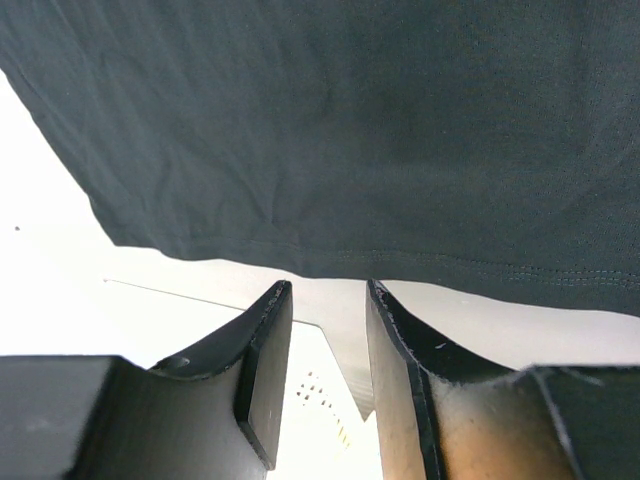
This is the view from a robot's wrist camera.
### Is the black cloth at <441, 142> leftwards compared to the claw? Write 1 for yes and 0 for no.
0

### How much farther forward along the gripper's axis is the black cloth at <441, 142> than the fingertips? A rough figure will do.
The forward offset of the black cloth at <441, 142> from the gripper's fingertips along the gripper's pointing direction is 6 centimetres.

